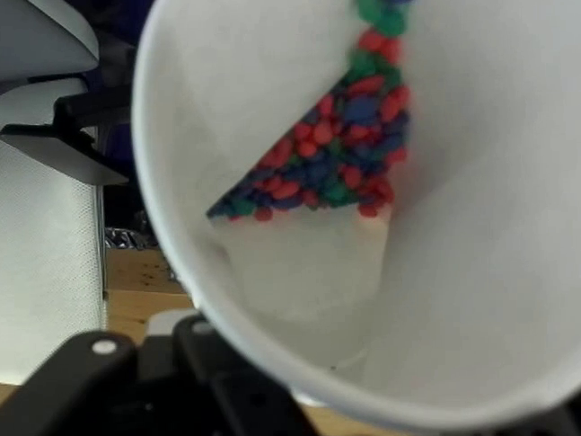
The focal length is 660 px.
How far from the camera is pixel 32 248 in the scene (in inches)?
41.93

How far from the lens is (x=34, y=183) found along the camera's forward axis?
104.3 cm

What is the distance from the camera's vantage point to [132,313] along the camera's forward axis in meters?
1.57

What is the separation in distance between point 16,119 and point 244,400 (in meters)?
1.14

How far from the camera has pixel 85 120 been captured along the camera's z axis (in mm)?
885

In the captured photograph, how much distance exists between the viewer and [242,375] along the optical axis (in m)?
0.10

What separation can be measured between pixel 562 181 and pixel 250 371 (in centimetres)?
6.7

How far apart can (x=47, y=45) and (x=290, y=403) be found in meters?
1.03

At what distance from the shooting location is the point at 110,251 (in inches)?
63.10

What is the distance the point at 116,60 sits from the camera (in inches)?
43.30

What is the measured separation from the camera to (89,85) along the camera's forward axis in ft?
3.73

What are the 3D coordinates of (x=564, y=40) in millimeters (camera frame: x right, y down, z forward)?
(47, -31, 124)

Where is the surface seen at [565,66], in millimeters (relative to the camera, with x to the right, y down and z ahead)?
(48, -27, 125)

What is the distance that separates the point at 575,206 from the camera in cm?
12.2

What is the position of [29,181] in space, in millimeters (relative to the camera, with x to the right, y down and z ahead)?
(-434, -61, 1044)
